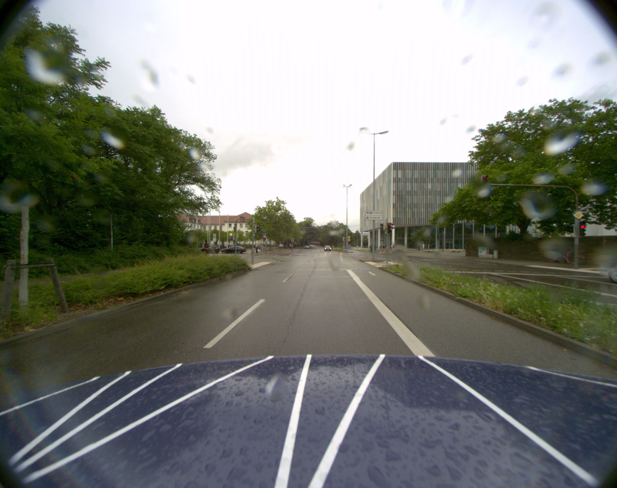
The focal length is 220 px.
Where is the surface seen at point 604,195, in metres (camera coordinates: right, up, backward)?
(24.24, 4.15, -17.78)

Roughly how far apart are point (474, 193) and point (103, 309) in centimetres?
2909

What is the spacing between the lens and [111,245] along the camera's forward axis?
12.7m

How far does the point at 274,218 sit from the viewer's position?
47728 mm

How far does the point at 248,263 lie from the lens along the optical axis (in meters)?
13.3

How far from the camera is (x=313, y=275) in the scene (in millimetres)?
11967

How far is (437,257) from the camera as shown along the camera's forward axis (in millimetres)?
30318

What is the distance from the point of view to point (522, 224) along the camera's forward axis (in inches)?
1006

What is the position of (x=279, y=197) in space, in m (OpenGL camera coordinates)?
(-7.57, 12.09, -53.82)

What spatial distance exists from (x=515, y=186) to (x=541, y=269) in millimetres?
7717

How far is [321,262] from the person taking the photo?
68.2 ft

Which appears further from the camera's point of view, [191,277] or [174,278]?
[191,277]

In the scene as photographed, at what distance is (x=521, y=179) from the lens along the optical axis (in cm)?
1892

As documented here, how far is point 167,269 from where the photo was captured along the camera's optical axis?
7.69m

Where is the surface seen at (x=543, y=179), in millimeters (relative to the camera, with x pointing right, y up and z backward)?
(17993, 5123, -16653)

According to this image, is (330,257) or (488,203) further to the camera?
(330,257)

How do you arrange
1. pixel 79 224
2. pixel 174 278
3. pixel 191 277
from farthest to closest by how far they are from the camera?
pixel 79 224 → pixel 191 277 → pixel 174 278

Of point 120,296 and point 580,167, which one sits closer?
point 120,296

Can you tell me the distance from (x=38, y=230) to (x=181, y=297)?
8925 millimetres

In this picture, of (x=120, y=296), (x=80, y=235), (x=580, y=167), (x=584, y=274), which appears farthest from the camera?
(x=580, y=167)

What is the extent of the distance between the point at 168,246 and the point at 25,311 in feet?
51.3

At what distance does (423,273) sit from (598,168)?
23.5 metres

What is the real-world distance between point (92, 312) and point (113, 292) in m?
0.72
